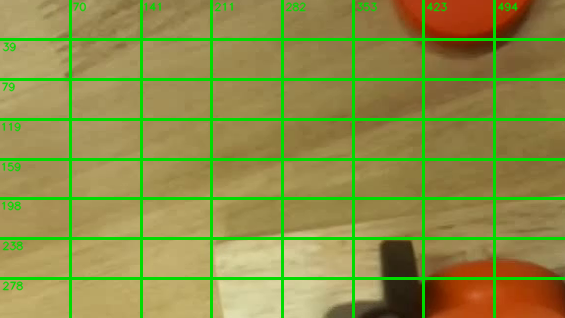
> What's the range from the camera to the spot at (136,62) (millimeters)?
I'd estimate 205 millimeters.
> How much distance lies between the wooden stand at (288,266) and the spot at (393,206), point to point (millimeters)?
Roughly 33 millimeters.
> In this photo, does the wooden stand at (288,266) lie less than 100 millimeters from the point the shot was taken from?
no
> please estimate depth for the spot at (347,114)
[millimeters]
Maybe 195 millimeters.
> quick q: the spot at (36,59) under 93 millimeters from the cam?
no
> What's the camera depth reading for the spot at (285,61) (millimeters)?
Roughly 198 millimeters.
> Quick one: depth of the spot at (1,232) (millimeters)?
213 millimeters, roughly.
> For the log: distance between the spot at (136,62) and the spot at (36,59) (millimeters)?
My estimate is 28 millimeters.
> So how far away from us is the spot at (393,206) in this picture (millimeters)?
The spot at (393,206) sits about 194 millimeters away.
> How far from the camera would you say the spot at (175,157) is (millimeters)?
I'd say 204 millimeters.
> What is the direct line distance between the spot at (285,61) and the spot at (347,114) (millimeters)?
My estimate is 22 millimeters.
